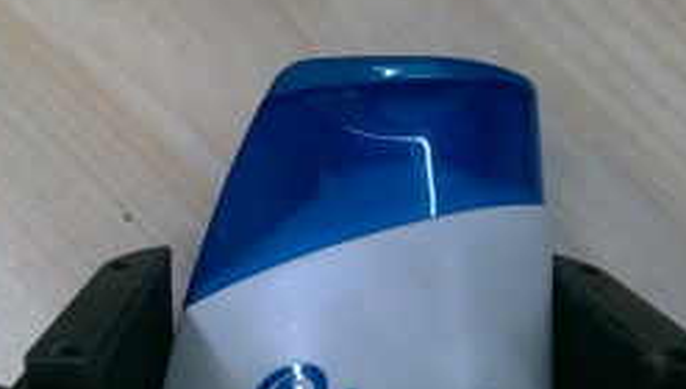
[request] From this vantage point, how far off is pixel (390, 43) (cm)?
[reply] 12.3
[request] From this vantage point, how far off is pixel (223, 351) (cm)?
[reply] 6.7
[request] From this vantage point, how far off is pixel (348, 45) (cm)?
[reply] 12.3
